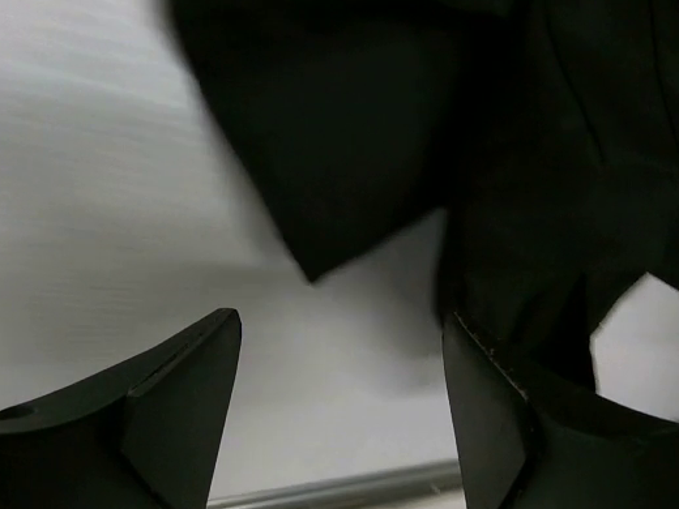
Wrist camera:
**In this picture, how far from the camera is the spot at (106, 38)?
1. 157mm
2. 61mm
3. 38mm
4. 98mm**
1

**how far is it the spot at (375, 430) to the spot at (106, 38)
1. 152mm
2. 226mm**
2

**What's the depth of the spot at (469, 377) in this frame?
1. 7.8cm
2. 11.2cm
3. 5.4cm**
2

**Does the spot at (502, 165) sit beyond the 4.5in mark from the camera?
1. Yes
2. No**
1

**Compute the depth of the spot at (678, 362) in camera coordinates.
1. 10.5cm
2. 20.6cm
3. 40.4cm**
3

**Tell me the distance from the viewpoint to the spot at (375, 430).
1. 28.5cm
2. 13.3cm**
1

